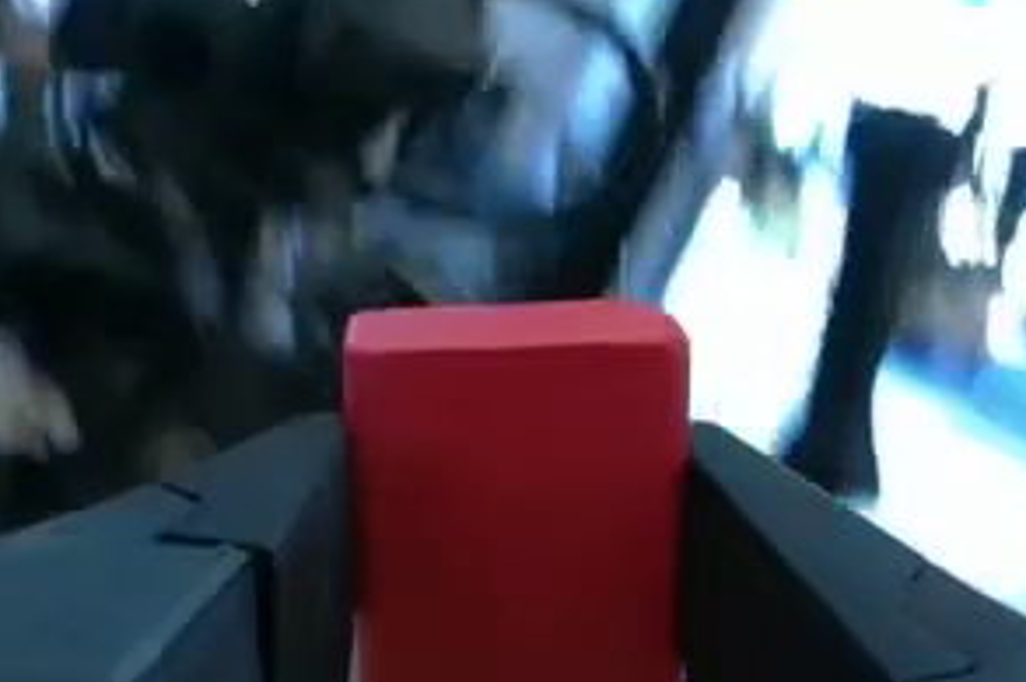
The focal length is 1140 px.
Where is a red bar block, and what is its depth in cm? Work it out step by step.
Location: (513, 400)
Edges: (362, 601), (674, 601)
Size in the image = 674 − 362 = 312 px
Physical size ≈ 2.6 cm
Distance from the camera = focal length × physical size ÷ size in the image = 1140 × 2.6 ÷ 312 = 9.5 cm
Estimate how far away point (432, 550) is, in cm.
9.6
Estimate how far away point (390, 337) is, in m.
0.101
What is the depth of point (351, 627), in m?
0.098
